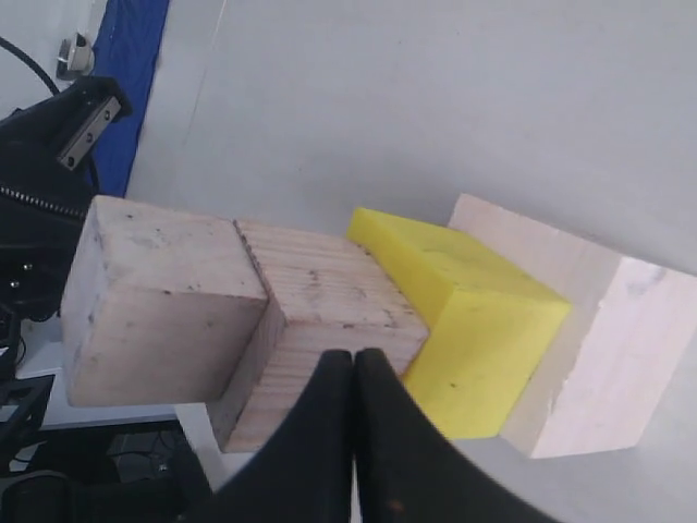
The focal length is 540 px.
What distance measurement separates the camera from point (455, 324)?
0.17m

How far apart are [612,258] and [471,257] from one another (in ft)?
0.16

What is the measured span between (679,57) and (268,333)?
9.54 inches

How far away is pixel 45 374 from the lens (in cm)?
130.7

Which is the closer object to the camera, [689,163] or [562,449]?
[562,449]

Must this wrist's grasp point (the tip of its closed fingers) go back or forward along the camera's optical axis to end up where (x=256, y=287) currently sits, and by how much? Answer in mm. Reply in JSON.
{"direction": "forward", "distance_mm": 27}

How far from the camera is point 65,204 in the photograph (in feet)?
0.86

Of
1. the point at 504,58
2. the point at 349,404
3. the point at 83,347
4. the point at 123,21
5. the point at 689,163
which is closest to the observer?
the point at 349,404

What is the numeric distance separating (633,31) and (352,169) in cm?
23.5

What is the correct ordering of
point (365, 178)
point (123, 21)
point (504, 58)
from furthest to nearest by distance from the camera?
point (123, 21)
point (365, 178)
point (504, 58)

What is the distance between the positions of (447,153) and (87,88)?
0.753 ft

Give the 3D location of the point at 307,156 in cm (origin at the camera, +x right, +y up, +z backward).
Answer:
(-3.8, 8.1, -52.4)

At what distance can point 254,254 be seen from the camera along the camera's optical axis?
15.9 cm

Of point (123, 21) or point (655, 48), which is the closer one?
point (655, 48)

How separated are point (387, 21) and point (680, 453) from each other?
1.223 ft

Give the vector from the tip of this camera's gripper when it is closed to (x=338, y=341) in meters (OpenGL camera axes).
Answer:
(-0.004, 0.005, -0.030)

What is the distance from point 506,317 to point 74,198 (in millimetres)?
211

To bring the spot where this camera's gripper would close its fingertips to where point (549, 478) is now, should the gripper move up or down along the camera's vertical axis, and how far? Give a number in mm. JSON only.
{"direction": "down", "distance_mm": 88}

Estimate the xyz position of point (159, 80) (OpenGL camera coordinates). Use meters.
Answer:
(-0.350, 0.298, -1.010)

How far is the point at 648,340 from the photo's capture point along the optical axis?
0.710 ft

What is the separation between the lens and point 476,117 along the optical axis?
35.7 cm

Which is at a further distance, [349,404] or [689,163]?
[689,163]

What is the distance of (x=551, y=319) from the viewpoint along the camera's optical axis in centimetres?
19.7

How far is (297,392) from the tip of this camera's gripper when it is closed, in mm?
37

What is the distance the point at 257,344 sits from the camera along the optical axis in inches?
5.77

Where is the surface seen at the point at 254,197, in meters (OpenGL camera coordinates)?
(-0.104, 0.047, -0.604)

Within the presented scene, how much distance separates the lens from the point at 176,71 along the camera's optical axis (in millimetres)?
927
